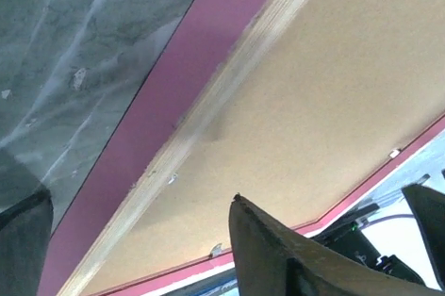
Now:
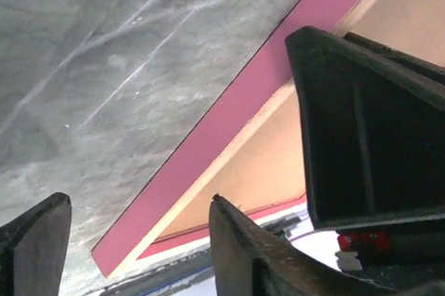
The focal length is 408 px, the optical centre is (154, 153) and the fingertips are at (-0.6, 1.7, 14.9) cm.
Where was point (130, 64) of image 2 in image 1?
[48, 154]
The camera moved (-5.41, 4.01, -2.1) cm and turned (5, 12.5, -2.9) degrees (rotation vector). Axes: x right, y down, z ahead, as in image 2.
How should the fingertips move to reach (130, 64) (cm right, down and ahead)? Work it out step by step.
In image 1: (48, 154)
Lens distortion: small
Without the rotation = (48, 154) rotated by (-5, -12.5, 2.9) degrees = (-56, 183)
Shift in x = -56 - 130 = -186 px
Pixels from centre = -56 - 154 = -210 px
Depth = (focal length * move right - pixels from centre * move ahead) / shift = (408 * (-5.41) - (-210) * (-2.1)) / (-186) = (-2207.28 - 441) / (-186) = -2648.28 / (-186) = 14.2 cm
Right of the camera = (x - centre x) * depth / focal length = (130 - 154) * 14.2 / 408 = -0.8 cm
Down from the camera = (y - centre y) * depth / focal length = (64 - 153) * 14.2 / 408 = -3.1 cm
From the fingertips = (right, down, depth) - fingertips = (-0.8, -3.1, 14.2) - (-0.6, 1.7, 14.9) = (-0.2, -4.8, -0.7) cm
Is that point where the fingertips would close? no
